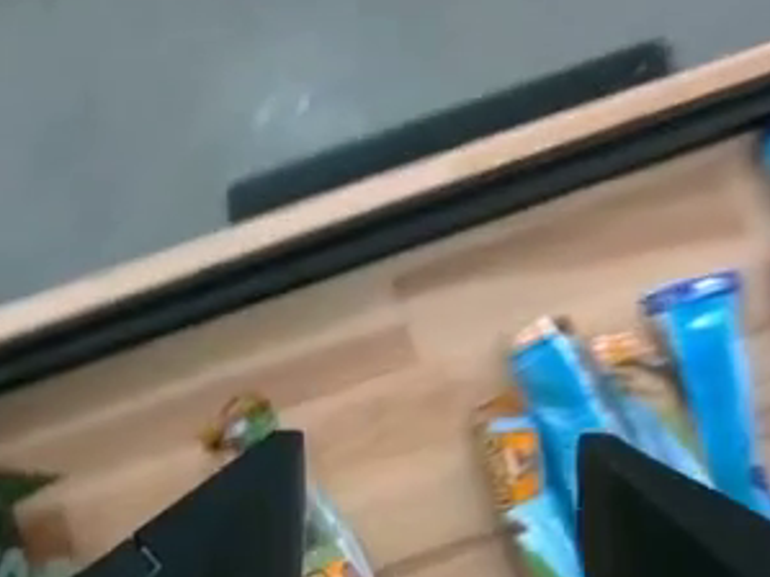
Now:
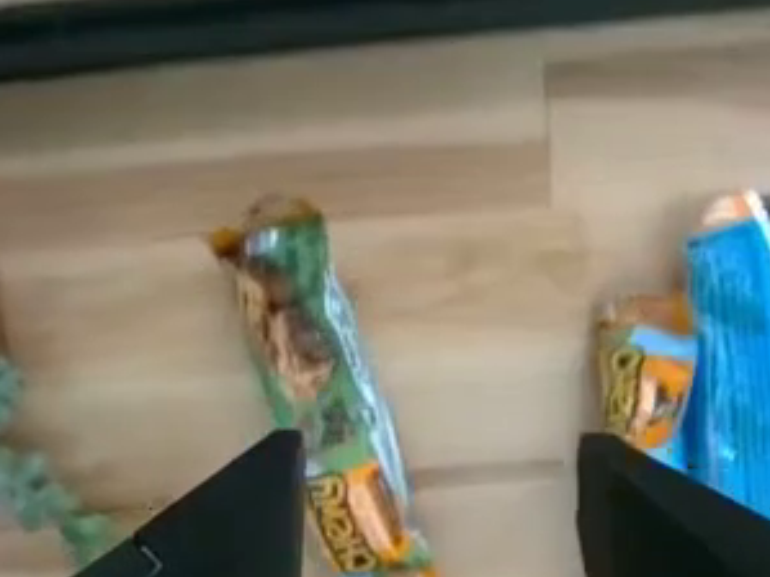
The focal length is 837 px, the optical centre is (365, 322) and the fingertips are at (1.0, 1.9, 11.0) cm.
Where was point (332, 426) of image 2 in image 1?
[308, 539]
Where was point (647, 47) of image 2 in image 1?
[452, 253]
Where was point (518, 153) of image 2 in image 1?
[390, 336]
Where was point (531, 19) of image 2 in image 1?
[378, 253]
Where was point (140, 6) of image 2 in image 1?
[134, 304]
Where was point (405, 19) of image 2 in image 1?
[299, 273]
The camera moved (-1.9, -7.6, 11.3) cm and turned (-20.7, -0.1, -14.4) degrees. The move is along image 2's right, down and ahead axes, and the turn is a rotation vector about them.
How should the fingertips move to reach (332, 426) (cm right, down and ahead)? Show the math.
Same point in image 1: (308, 539)
Lens distortion: small
With the camera's turn undone = (308, 539) rotated by (20.7, 0.1, 14.4) degrees = (297, 214)
Parallax in y = 214 - 426 = -212 px
Pixels from centre = 214 - 322 = -108 px
Depth = (focal length * move down - pixels from centre * move ahead) / parallax = (837 * (-7.6) - (-108) * 11.3) / (-212) = (-6361.2 - (-1220.4)) / (-212) = -5140.8 / (-212) = 24.2 cm
Right of the camera = (x - centre x) * depth / focal length = (332 - 365) * 24.2 / 837 = -1.0 cm
Down from the camera = (y - centre y) * depth / focal length = (426 - 322) * 24.2 / 837 = 3.0 cm
Offset = (right, down, depth) - fingertips = (-1.0, 3.0, 24.2) - (1.0, 1.9, 11.0) = (-2.0, 1.1, 13.2) cm
Between the fingers? no
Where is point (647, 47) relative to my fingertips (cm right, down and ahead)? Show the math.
Same point in image 1: (452, 253)
Lens distortion: small
With the camera's turn undone = (452, 253) rotated by (20.7, 0.1, 14.4) degrees = (518, -44)
Parallax in x = 518 - 647 = -129 px
Pixels from centre = 518 - 365 = 153 px
Depth = (focal length * move right - pixels from centre * move ahead) / parallax = (837 * (-1.9) - 153 * 11.3) / (-129) = (-1590.3 - 1728.9) / (-129) = -3319.2 / (-129) = 25.7 cm
Right of the camera = (x - centre x) * depth / focal length = (647 - 365) * 25.7 / 837 = 8.7 cm
Down from the camera = (y - centre y) * depth / focal length = (47 - 322) * 25.7 / 837 = -8.4 cm
Offset = (right, down, depth) - fingertips = (8.7, -8.4, 25.7) - (1.0, 1.9, 11.0) = (7.7, -10.3, 14.7) cm
Between the fingers? no
